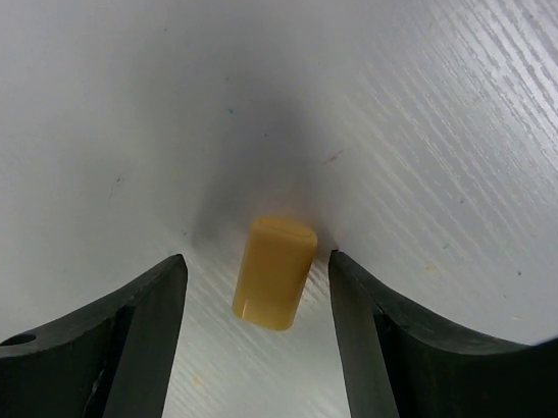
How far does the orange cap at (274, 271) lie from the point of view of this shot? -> 13.8 centimetres.
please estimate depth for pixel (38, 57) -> Roughly 14.0 centimetres from the viewpoint.
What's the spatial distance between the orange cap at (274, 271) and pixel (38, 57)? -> Around 11.3 centimetres.
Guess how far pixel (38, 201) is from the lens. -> About 16.1 centimetres.
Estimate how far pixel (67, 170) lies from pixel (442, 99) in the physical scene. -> That's roughly 13.7 centimetres.
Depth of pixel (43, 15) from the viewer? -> I'd say 13.4 centimetres.
